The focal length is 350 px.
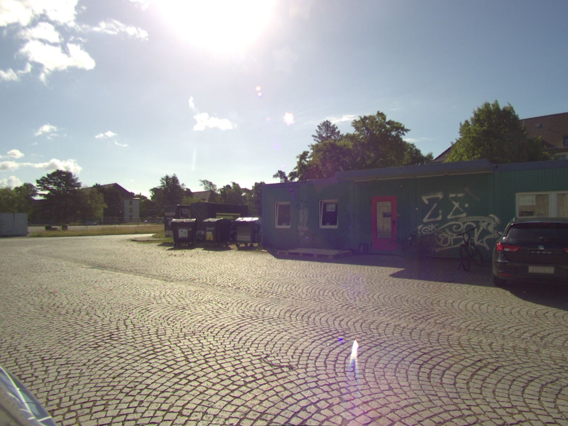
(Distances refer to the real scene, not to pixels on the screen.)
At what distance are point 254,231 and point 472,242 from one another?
1038 centimetres

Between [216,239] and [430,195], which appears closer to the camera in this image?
[430,195]

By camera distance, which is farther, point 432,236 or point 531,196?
point 432,236

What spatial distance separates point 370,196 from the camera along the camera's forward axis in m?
13.5

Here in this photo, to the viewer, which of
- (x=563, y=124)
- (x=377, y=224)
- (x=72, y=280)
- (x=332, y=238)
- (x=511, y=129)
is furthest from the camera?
(x=563, y=124)

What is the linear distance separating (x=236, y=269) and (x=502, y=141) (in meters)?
31.1

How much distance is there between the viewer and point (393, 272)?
9709 millimetres

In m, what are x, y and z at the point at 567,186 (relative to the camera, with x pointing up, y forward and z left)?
(0.72, 9.77, -8.07)

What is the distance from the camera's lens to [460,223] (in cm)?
1149

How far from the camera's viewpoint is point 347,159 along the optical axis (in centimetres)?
3797

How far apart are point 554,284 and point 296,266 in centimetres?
696

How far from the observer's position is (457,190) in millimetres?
11530

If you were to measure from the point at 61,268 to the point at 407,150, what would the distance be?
118 feet

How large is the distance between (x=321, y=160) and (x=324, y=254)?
27746 mm

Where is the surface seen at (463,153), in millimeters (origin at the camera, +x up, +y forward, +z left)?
(5420, 32653, -16850)

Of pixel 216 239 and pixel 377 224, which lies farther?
pixel 216 239

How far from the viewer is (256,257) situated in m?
14.3

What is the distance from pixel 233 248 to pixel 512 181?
519 inches

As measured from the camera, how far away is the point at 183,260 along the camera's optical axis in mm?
14069

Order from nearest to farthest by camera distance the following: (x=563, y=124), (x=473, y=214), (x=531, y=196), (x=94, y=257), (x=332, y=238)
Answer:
(x=531, y=196) → (x=473, y=214) → (x=332, y=238) → (x=94, y=257) → (x=563, y=124)

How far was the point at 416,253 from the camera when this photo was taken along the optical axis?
39.2ft

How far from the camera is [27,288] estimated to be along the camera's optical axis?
834 centimetres

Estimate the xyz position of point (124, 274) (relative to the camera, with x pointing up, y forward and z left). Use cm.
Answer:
(-183, 1111, 491)
